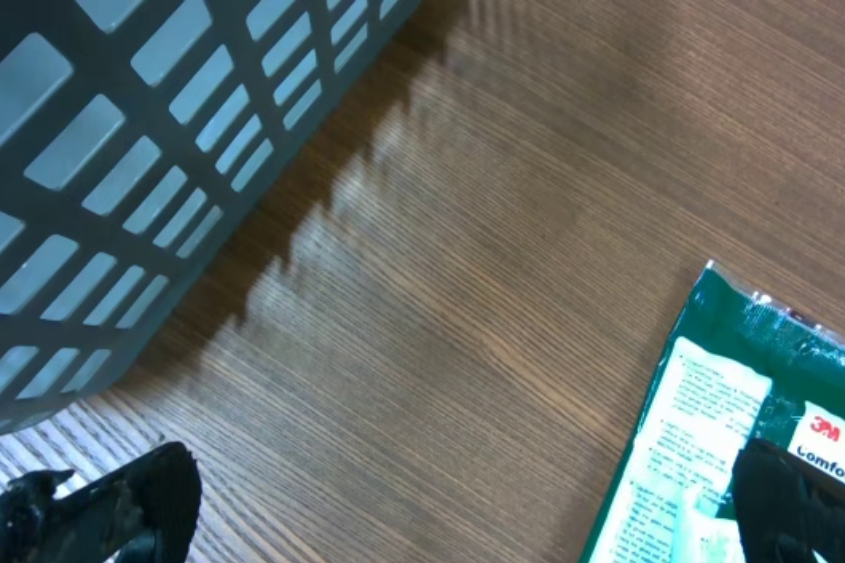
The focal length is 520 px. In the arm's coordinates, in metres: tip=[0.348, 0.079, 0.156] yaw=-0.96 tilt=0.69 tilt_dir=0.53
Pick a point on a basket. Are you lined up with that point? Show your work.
Basket: at (118, 160)
Where the gripper would land if it went straight down: (444, 431)
Gap right in the picture ≈ -0.101 m
Gap up in the picture ≈ 0.081 m
Picture right, in the arm's axes = (cos(yaw), sin(yaw)) = (cos(-0.96), sin(-0.96)) = (0.574, -0.819)
Picture up, in the arm's axes = (-sin(yaw), cos(yaw)) = (0.819, 0.574)
Move = gap right · picture right + gap up · picture up = -0.101 · (0.574, -0.819) + 0.081 · (0.819, 0.574) = (0.008, 0.129) m
Target = tip + move = (0.348, 0.079) + (0.008, 0.129) = (0.356, 0.208) m
Length of the move = √(0.008² + 0.129²) = 0.129 m
Lined up (within 0.02 m)? 0.129 ≥ 0.02, so no
